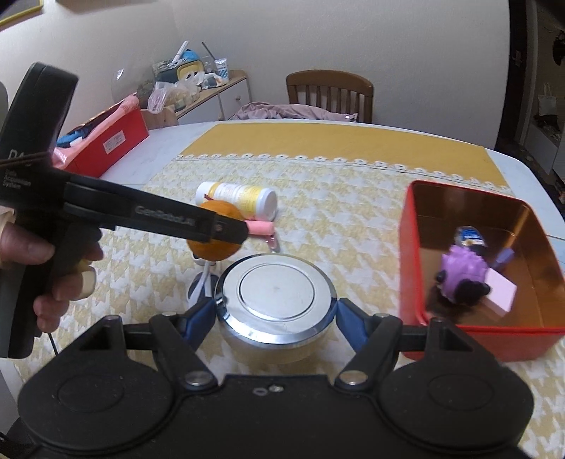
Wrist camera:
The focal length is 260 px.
Q: Would turning the camera to the left make the red box near (434, 209) drift toward the edge of the frame?
A: yes
Q: Is there more horizontal room between the red box near (434, 209) and the right edge of the photo than between it and the left edge?
A: no
